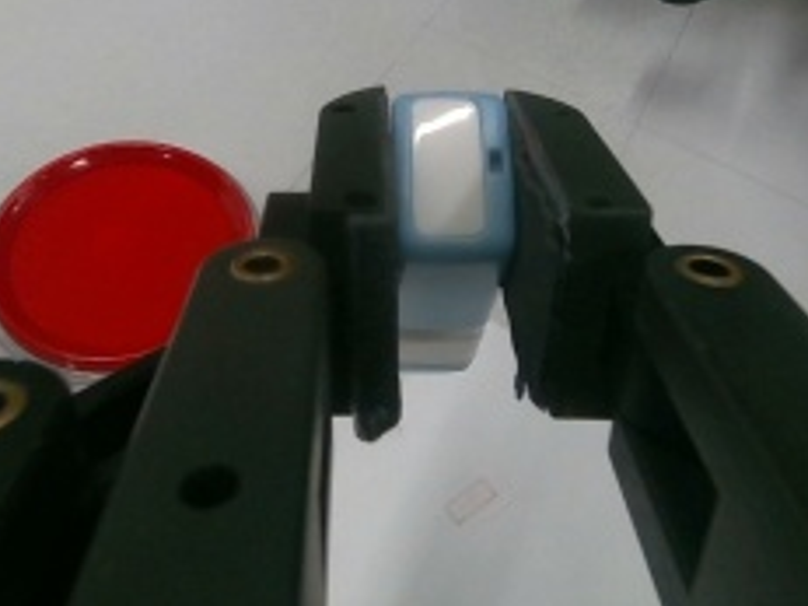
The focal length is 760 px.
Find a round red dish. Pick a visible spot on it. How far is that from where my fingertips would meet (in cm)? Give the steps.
Where the fingertips would meet: pixel (425, 194), depth ≈ 10.8 cm
Round red dish: pixel (117, 218), depth ≈ 22.3 cm
Forward = object depth - fingertip depth = 22.3 - 10.8 = 11.5 cm
Right of the fingertips ≈ -8.6 cm
Down from the fingertips ≈ 0.2 cm
Total distance = √(forward² + right² + down²) = √(11.5² + (-8.6)² + 0.2²) = 14.4 cm
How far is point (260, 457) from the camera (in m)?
0.056
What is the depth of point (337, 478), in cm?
20.1
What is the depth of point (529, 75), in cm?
29.7
